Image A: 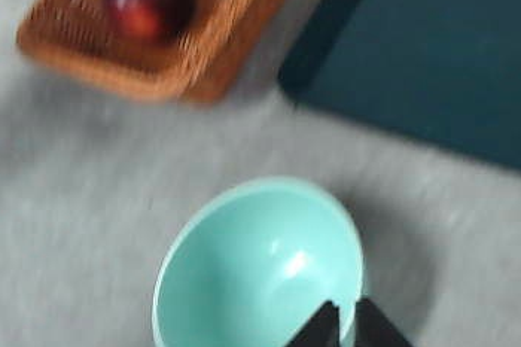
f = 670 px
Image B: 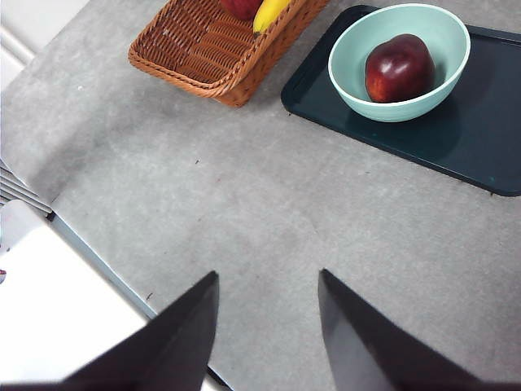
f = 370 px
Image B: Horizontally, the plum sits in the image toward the right.
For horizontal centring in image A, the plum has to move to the right.
